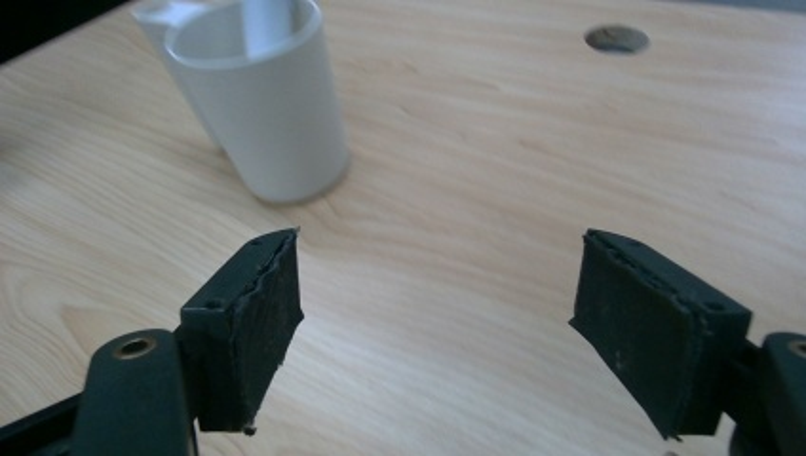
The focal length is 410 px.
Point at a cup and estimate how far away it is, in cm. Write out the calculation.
Pixel: (259, 95)
Edge pixels: (200, 118), (324, 40)
Size in pixels = sqrt((324 - 200)**2 + (118 - 40)**2) = 146 px
True size ~ 7.6 cm
Distance from the camera = focal length * true size / size in pixels = 410 * 7.6 / 146 = 21.3 cm
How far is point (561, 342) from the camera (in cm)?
18.5
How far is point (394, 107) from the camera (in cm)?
31.3
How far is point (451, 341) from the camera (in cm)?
19.1
